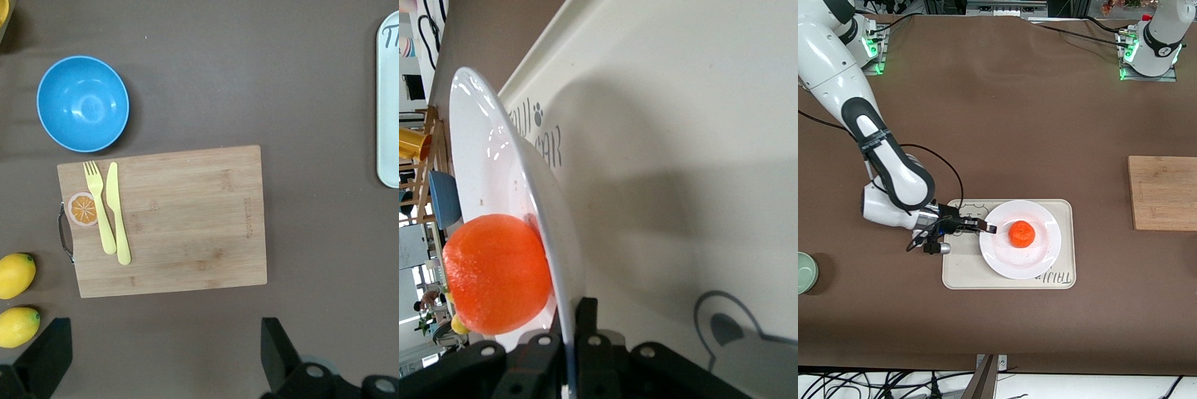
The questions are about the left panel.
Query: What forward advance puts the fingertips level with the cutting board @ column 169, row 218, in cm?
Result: 37.4 cm.
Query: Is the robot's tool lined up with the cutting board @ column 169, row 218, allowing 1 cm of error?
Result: Nope.
